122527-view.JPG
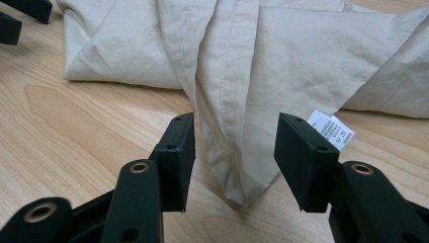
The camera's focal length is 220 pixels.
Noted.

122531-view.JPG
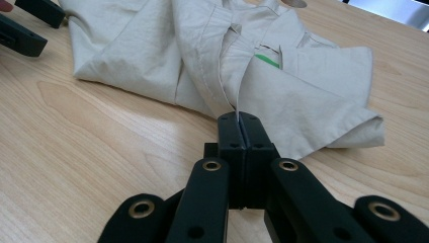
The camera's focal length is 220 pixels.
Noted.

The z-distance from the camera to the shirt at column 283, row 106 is 17.4 centimetres.
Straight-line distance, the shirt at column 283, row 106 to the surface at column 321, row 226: 13.4 centimetres.
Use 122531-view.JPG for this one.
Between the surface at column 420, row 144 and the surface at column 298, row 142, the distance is 14.2 centimetres.
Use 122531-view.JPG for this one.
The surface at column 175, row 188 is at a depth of 15.6 centimetres.
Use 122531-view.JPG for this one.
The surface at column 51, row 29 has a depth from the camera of 24.7 centimetres.
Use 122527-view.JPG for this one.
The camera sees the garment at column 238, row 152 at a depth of 11.2 centimetres.
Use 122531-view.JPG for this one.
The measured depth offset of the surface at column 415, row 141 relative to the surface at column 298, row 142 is 4.2 centimetres.
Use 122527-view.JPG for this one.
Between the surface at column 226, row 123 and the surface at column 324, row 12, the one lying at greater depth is the surface at column 324, row 12.
